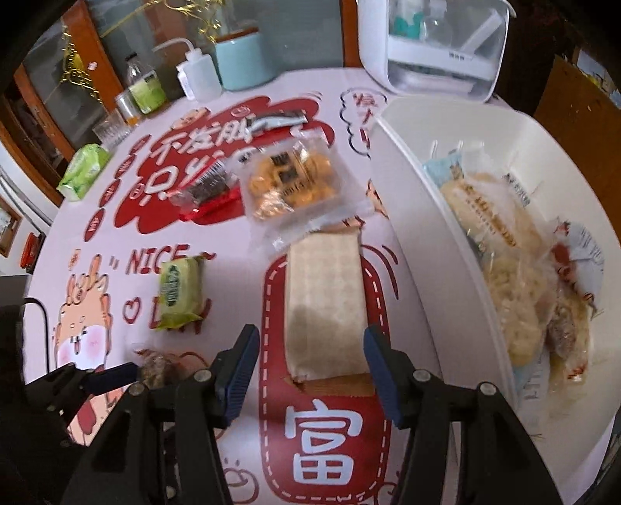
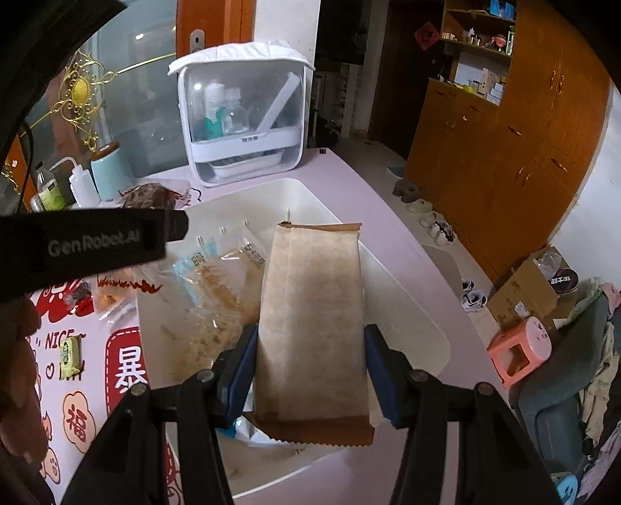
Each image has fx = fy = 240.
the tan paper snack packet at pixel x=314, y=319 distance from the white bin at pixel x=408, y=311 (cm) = 14.0
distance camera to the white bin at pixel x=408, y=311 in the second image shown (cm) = 21.9
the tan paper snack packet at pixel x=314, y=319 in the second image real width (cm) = 5.2
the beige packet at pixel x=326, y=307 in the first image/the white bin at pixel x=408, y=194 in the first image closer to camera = white bin
